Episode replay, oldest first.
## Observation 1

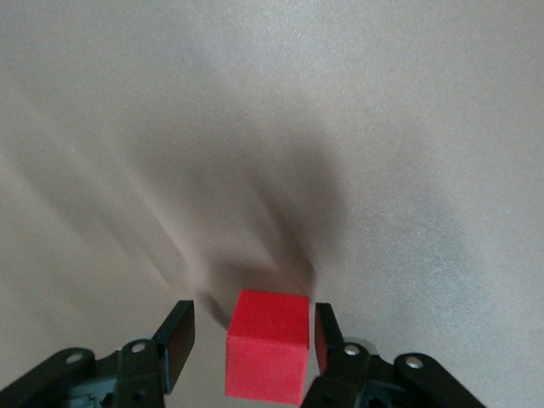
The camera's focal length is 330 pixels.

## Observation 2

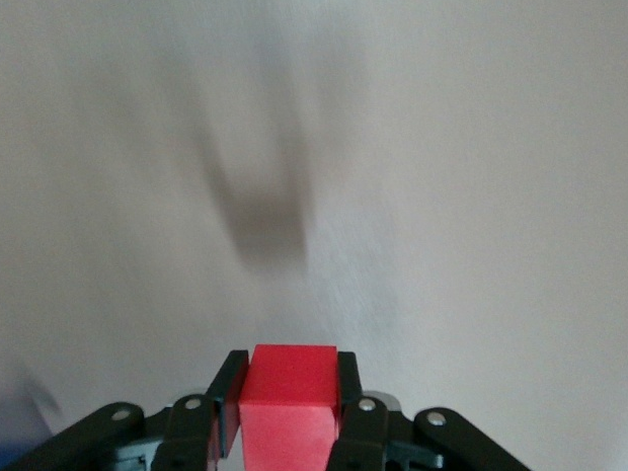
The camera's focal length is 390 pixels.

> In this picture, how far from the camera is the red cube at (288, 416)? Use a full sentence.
The z-distance from the camera to the red cube at (288, 416) is 126 mm.
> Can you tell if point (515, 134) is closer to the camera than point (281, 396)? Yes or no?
no
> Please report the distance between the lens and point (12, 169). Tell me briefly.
The z-distance from the camera to point (12, 169) is 179 mm.
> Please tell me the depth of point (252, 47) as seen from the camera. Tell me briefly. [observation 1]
Along the camera's viewing axis, point (252, 47) is 125 mm out.
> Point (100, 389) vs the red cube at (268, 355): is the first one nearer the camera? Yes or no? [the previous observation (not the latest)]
yes
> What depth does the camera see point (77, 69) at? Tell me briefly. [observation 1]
The range from the camera to point (77, 69) is 132 mm.
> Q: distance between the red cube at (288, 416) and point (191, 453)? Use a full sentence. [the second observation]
The direct distance between the red cube at (288, 416) and point (191, 453) works out to 45 mm.
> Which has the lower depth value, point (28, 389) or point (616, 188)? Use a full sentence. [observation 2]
Between point (616, 188) and point (28, 389), the nearer to the camera turns out to be point (616, 188).
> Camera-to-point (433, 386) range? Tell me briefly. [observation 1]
Along the camera's viewing axis, point (433, 386) is 94 mm out.
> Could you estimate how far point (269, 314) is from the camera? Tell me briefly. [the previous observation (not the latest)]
The depth at point (269, 314) is 142 mm.
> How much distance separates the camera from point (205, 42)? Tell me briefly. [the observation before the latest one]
By my estimate, point (205, 42) is 126 mm from the camera.
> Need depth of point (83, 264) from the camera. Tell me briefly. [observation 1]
The camera sees point (83, 264) at a depth of 161 mm.
